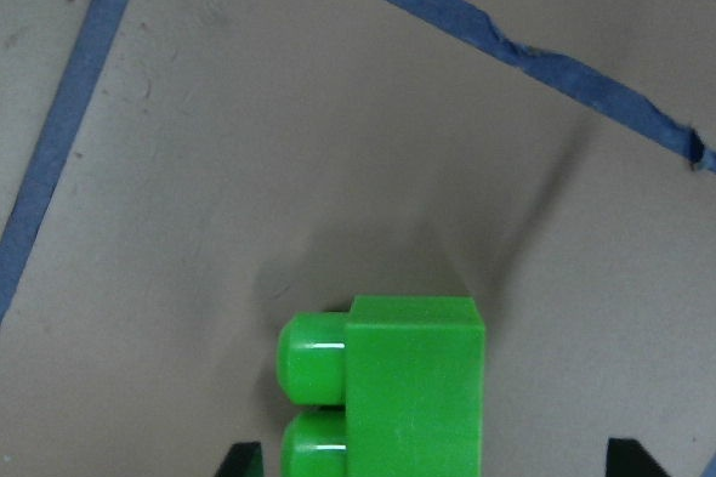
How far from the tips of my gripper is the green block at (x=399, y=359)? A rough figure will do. 3 centimeters
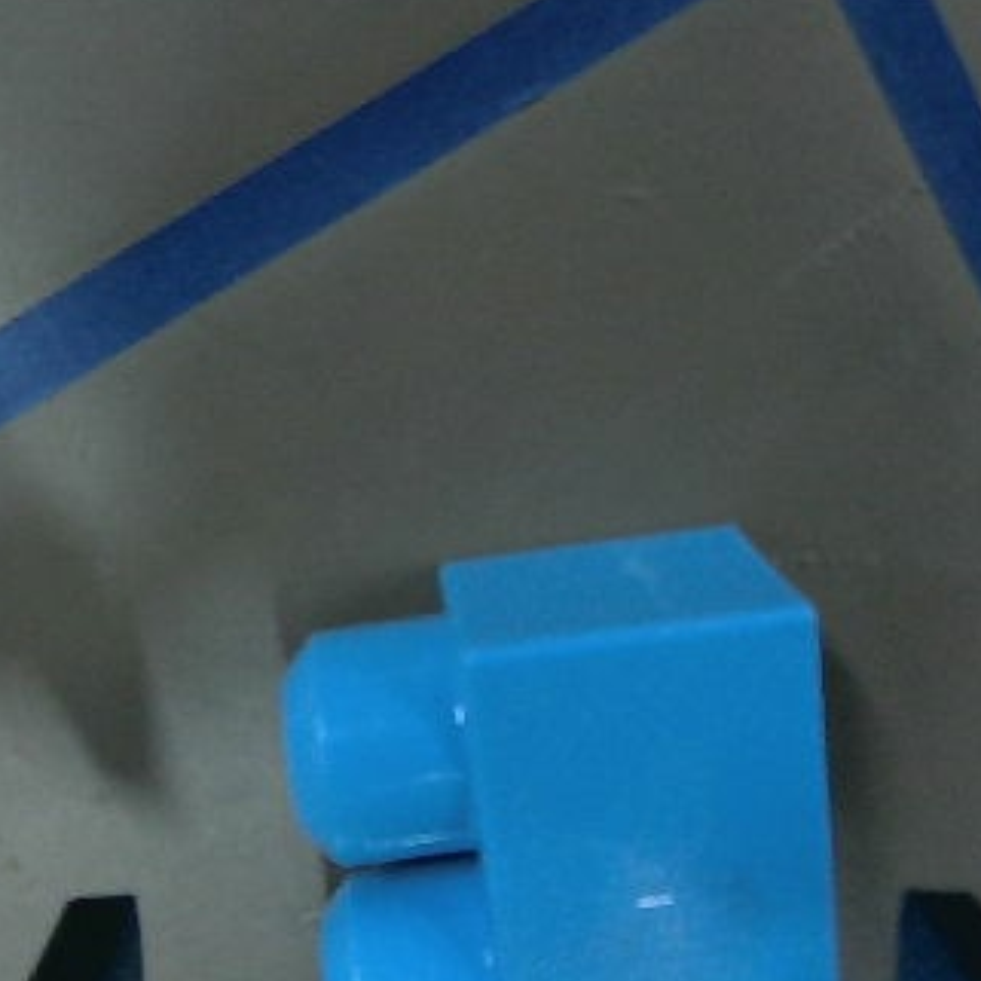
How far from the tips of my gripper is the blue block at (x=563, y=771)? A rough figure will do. 2 centimeters
